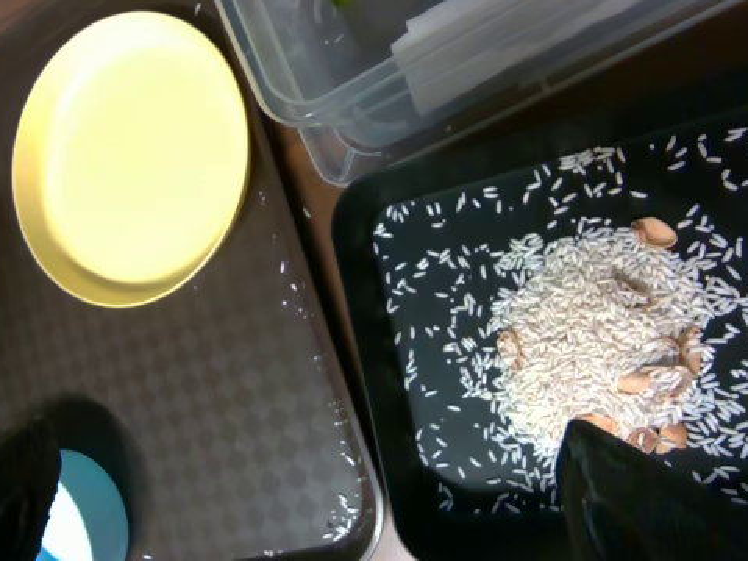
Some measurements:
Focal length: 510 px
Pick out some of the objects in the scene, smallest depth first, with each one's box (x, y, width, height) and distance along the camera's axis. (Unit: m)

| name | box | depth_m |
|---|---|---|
| brown nut | [656, 423, 31, 32] | 0.220 |
| brown nut | [632, 217, 46, 33] | 0.224 |
| brown nut | [617, 369, 36, 25] | 0.225 |
| brown nut | [612, 270, 44, 38] | 0.227 |
| white rice pile | [489, 227, 223, 232] | 0.232 |
| brown nut | [497, 331, 28, 41] | 0.248 |
| teal cup | [37, 450, 93, 111] | 0.299 |
| yellow bowl | [12, 13, 238, 295] | 0.332 |

